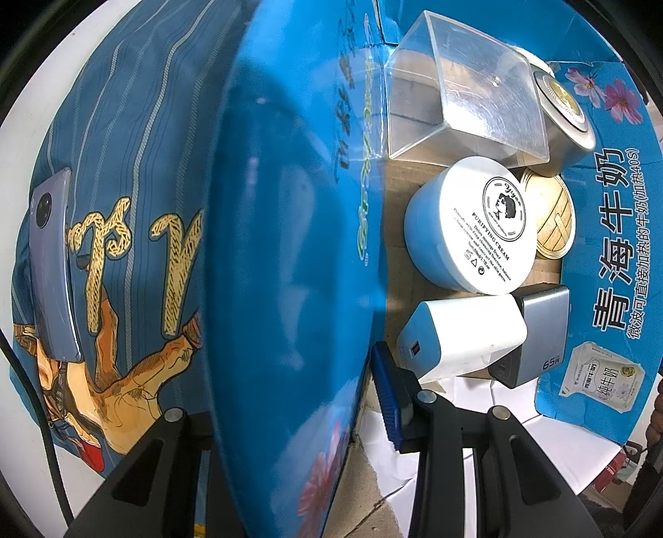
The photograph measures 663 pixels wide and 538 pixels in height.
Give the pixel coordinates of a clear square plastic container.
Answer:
(468,95)

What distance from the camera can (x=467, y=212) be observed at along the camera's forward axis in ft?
1.35

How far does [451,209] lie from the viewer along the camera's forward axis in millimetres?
409

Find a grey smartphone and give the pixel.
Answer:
(52, 265)

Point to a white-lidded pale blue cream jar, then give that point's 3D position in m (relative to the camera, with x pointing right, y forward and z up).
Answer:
(468, 232), at (0.271, 0.416, 0.091)

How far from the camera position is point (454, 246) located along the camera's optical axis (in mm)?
416

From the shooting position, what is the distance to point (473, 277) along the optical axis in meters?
0.43

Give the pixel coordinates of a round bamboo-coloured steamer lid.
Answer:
(553, 226)

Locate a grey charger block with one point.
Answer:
[543, 327]

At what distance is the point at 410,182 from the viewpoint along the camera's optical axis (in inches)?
23.30
